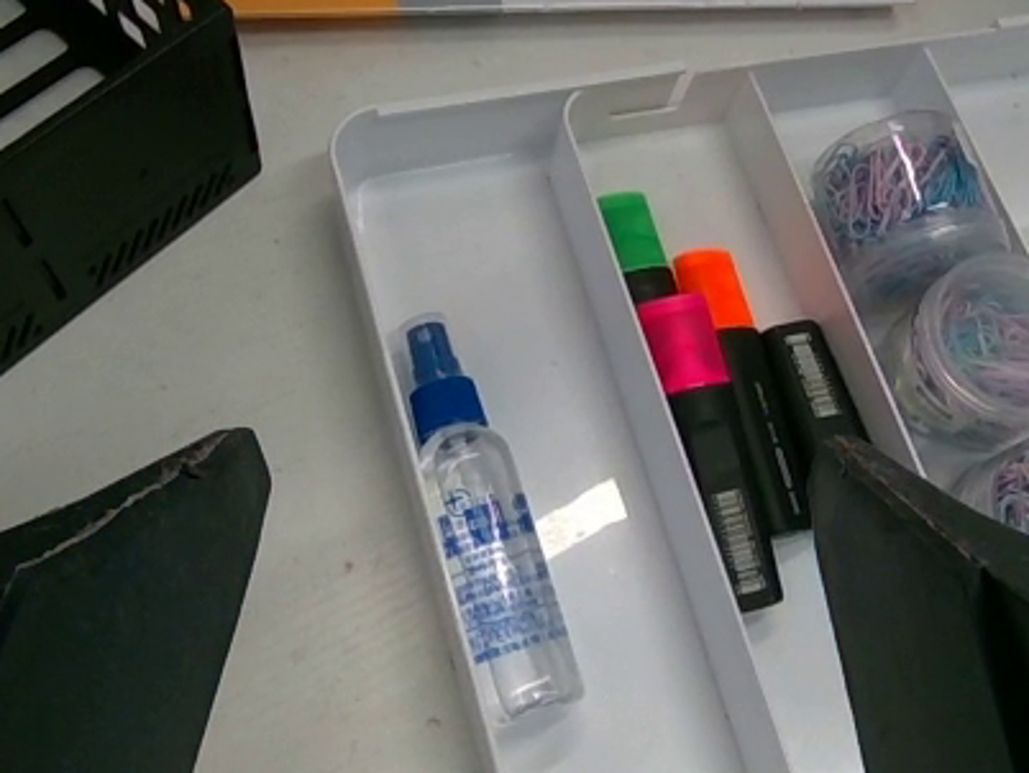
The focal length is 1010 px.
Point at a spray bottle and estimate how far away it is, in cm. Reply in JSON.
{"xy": [490, 551], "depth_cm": 30.3}
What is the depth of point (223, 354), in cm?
34.2
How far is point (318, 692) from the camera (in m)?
0.305
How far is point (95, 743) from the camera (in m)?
0.099
